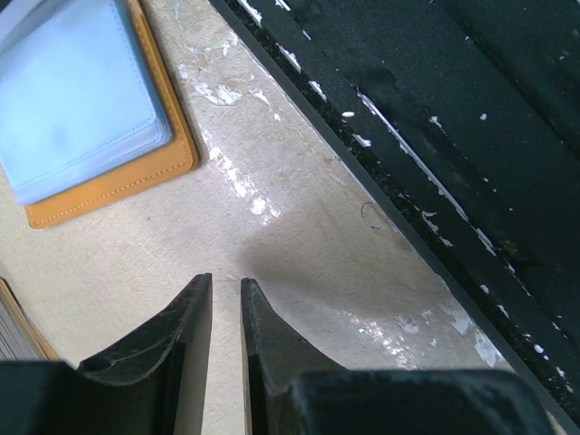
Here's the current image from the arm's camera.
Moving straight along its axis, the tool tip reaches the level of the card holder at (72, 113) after 2.3 inches.
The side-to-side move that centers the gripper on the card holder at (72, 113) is 2.4 inches left.
